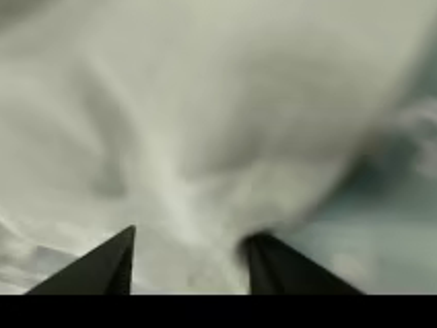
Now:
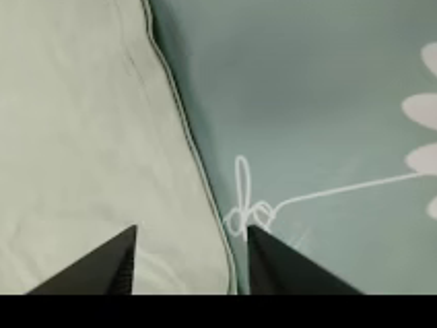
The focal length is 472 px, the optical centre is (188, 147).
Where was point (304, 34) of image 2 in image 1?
out of view
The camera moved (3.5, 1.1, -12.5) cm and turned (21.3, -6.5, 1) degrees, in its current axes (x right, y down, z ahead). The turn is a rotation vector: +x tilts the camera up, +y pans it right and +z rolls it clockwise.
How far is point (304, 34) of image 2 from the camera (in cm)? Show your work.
Same point in image 1: out of view, so can't triangulate
Depth ≈ 19.3 cm
